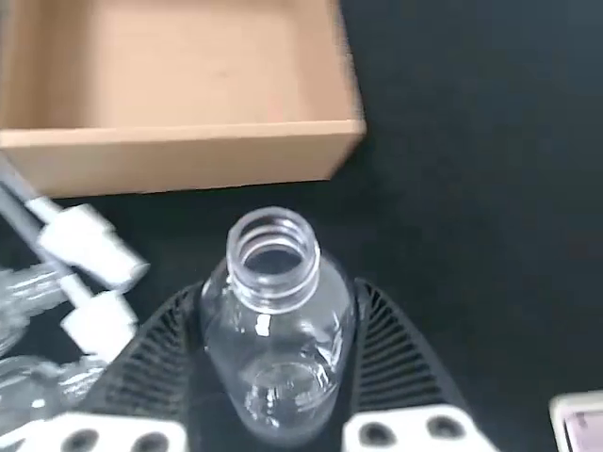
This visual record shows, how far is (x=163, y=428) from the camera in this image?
77 millimetres

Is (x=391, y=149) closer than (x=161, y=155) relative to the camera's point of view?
No

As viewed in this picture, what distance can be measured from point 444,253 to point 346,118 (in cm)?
10.2

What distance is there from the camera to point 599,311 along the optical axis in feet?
0.845

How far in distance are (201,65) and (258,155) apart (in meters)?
0.078

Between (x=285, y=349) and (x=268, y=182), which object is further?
(x=268, y=182)

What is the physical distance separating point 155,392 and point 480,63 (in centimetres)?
29.6

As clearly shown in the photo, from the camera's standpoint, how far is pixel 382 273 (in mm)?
232

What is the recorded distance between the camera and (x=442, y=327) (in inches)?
9.06

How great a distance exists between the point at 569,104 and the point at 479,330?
188 millimetres

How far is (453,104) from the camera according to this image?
27.8cm

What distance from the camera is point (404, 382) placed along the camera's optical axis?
0.090 metres

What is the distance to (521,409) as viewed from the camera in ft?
0.739

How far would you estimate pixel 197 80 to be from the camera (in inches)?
9.34

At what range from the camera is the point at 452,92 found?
0.921 feet

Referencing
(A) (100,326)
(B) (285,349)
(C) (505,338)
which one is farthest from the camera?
(C) (505,338)

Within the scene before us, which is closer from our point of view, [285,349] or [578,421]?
[285,349]

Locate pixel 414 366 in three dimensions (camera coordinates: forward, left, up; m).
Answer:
(0.094, -0.026, -0.032)

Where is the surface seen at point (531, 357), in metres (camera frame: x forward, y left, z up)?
(0.238, -0.131, -0.076)

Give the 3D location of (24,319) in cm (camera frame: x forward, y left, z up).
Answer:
(18.2, 11.5, -4.2)

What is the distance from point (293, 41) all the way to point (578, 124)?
212 millimetres

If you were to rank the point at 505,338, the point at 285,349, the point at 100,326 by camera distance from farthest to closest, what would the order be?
the point at 505,338 → the point at 100,326 → the point at 285,349

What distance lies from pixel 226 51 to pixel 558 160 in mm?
226
